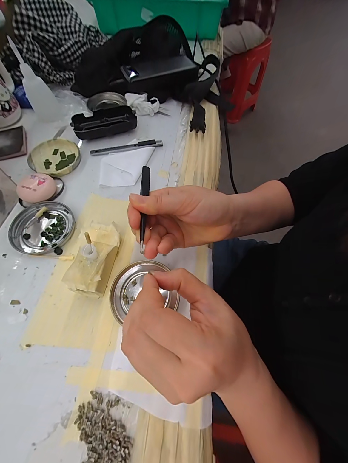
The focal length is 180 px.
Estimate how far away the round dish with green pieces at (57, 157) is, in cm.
30.6
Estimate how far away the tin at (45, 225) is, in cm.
25.2
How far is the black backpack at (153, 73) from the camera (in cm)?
40.3
